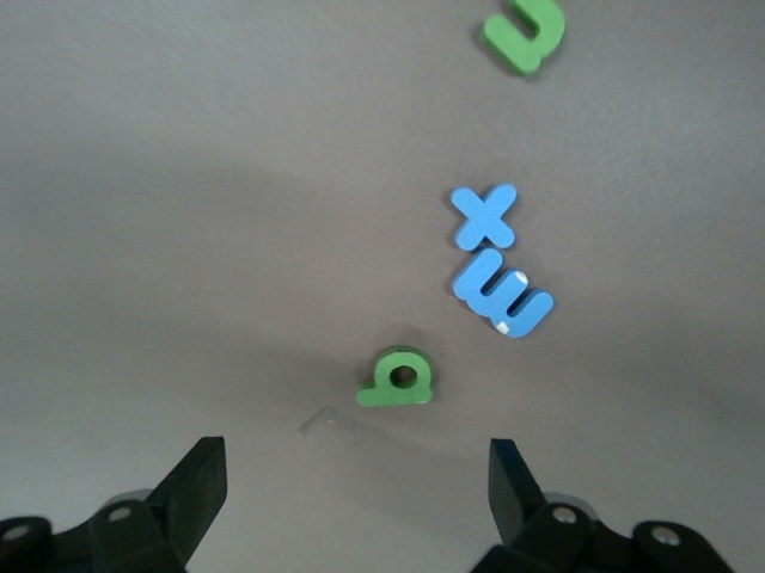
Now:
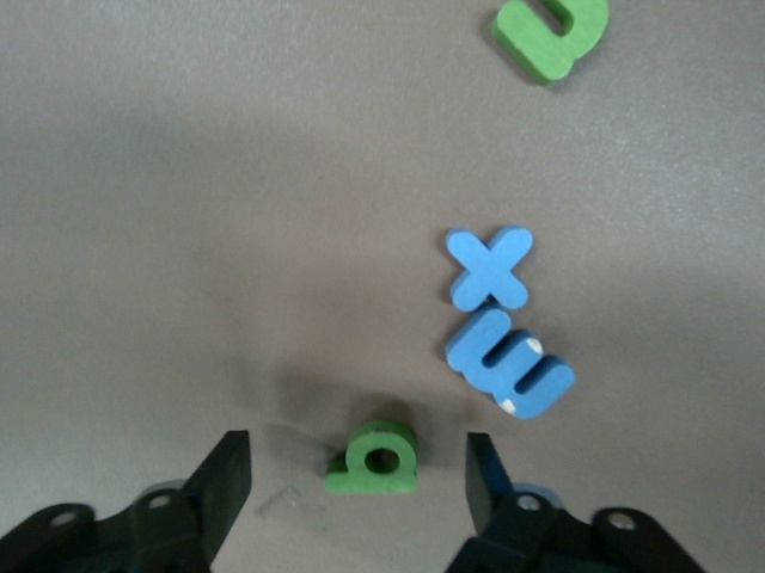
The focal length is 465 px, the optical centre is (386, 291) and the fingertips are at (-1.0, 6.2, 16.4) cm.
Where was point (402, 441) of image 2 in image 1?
[419, 358]
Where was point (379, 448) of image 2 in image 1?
[401, 365]
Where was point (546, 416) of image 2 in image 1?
[533, 334]
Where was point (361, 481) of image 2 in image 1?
[387, 395]
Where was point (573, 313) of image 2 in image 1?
[550, 251]
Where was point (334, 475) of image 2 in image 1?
[364, 391]
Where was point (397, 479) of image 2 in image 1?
[416, 392]
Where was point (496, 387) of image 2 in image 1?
[493, 312]
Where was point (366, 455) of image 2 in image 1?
[390, 372]
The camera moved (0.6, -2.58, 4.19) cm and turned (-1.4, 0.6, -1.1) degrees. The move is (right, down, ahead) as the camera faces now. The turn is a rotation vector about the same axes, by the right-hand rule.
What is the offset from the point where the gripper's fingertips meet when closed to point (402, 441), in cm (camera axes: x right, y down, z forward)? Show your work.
Match in image 1: (419, 358)
Lens distortion: small
Without the rotation = (419, 358) rotated by (1.4, -0.6, 1.1) degrees = (413, 347)
Parallax in y = 347 - 441 = -94 px
Pixels from centre = 347 - 291 = 56 px
Depth = (focal length * move down - pixels from centre * move ahead) / parallax = (465 * (-2.58) - 56 * 4.19) / (-94) = (-1199.7 - 234.64) / (-94) = -1434.34 / (-94) = 15.3 cm
Right of the camera = (x - centre x) * depth / focal length = (402 - 386) * 15.3 / 465 = 0.5 cm
Down from the camera = (y - centre y) * depth / focal length = (441 - 291) * 15.3 / 465 = 4.9 cm
Offset = (right, down, depth) - fingertips = (0.5, 4.9, 15.3) - (-1.0, 6.2, 16.4) = (1.5, -1.3, -1.1) cm
Between the fingers? maybe
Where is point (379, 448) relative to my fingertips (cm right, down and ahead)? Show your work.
Match in image 1: (401, 365)
Lens distortion: small
Without the rotation = (401, 365) rotated by (1.4, -0.6, 1.1) degrees = (395, 354)
Parallax in y = 354 - 448 = -94 px
Pixels from centre = 354 - 291 = 63 px
Depth = (focal length * move down - pixels from centre * move ahead) / parallax = (465 * (-2.58) - 63 * 4.19) / (-94) = (-1199.7 - 263.97) / (-94) = -1463.67 / (-94) = 15.6 cm
Right of the camera = (x - centre x) * depth / focal length = (379 - 386) * 15.6 / 465 = -0.2 cm
Down from the camera = (y - centre y) * depth / focal length = (448 - 291) * 15.6 / 465 = 5.3 cm
Offset = (right, down, depth) - fingertips = (-0.2, 5.3, 15.6) - (-1.0, 6.2, 16.4) = (0.8, -0.9, -0.8) cm
Between the fingers? maybe
